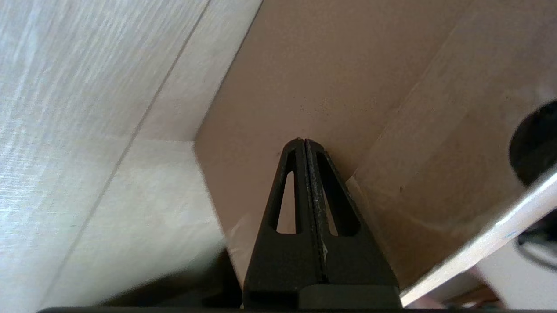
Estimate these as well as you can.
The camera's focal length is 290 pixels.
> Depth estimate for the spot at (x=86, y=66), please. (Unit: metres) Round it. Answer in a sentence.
The spot at (x=86, y=66) appears at a camera distance of 0.17 m.
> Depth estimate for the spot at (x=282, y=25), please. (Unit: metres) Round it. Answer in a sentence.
The spot at (x=282, y=25) appears at a camera distance of 0.16 m.
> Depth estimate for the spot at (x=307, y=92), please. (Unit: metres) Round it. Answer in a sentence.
The spot at (x=307, y=92) appears at a camera distance of 0.14 m.
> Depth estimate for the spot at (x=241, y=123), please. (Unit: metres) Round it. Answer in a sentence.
The spot at (x=241, y=123) appears at a camera distance of 0.19 m.
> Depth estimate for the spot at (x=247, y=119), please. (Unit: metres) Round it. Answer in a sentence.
The spot at (x=247, y=119) appears at a camera distance of 0.18 m.
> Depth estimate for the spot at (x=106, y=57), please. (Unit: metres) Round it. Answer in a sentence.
The spot at (x=106, y=57) appears at a camera distance of 0.17 m.
